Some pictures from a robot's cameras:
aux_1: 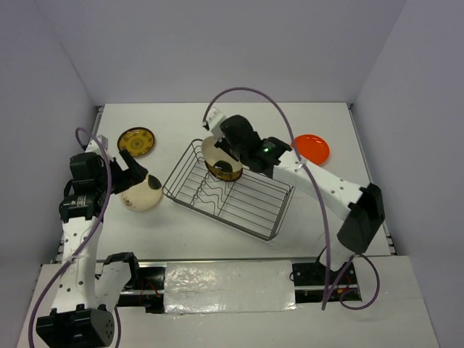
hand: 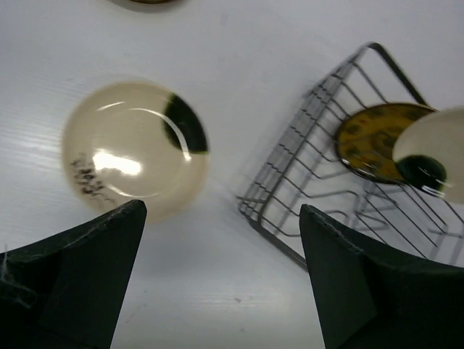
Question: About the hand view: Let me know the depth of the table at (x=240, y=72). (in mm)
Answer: 369 mm

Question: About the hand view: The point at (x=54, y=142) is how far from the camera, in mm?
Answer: 285 mm

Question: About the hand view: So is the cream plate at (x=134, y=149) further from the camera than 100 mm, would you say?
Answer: yes

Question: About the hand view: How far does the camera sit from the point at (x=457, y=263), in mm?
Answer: 561 mm

